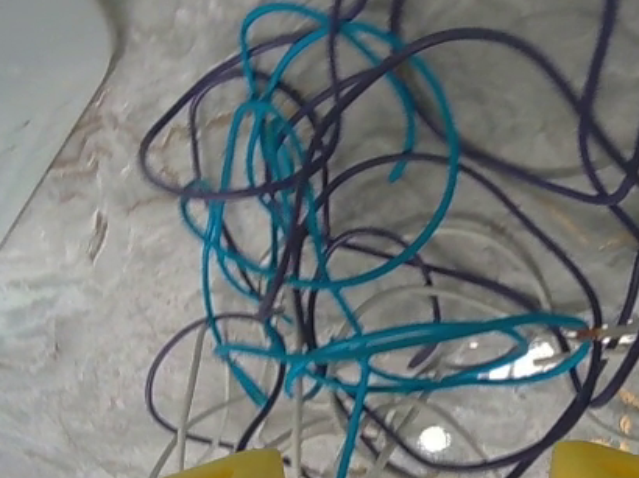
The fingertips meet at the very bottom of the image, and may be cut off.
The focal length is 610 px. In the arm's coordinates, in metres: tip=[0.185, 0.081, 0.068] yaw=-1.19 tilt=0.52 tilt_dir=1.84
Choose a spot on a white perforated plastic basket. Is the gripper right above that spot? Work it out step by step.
White perforated plastic basket: at (8, 28)
Where the gripper would land: (533, 322)
Offset right in the picture: about -0.110 m
Offset up in the picture: about 0.064 m
Picture right, in the arm's axes = (cos(yaw), sin(yaw)) = (cos(-1.19), sin(-1.19)) = (0.372, -0.928)
Picture up, in the arm's axes = (-sin(yaw), cos(yaw)) = (0.928, 0.372)
Move = offset right * picture right + offset up * picture up = -0.110 * (0.372, -0.928) + 0.064 * (0.928, 0.372) = (0.018, 0.126) m
Goal = tip + move = (0.185, 0.081) + (0.018, 0.126) = (0.203, 0.207) m
Distance to move = sqrt(0.018^2 + 0.126^2) = 0.127 m
Lined up (within 0.02 m)? 0.127 >= 0.02, so no
